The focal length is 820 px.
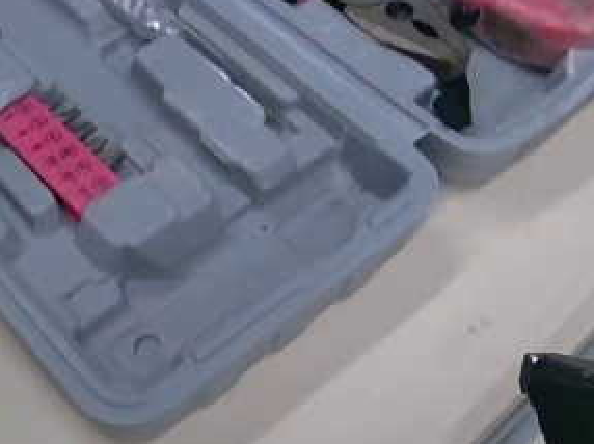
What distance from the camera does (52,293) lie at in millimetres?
217

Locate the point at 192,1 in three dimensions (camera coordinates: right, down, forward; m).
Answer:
(-0.036, -0.073, 0.278)

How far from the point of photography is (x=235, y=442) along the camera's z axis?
8.19 inches

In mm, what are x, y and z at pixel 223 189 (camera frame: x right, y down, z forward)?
(-22, -9, 241)

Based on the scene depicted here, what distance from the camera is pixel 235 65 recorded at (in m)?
0.267

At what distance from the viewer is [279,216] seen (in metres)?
0.238

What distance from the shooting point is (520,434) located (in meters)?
0.214

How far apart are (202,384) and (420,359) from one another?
6.4 cm

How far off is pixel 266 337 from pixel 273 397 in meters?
0.020

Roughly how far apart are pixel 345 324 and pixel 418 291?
24mm

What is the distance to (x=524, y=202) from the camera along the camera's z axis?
0.859 ft

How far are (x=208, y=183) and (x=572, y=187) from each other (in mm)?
111

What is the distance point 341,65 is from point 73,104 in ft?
0.277

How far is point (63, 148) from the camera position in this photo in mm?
238

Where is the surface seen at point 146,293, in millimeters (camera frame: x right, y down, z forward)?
(-41, 19, 221)

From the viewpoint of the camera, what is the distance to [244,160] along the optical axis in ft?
0.795

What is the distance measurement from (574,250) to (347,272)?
75 mm

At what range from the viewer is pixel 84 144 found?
0.801 ft
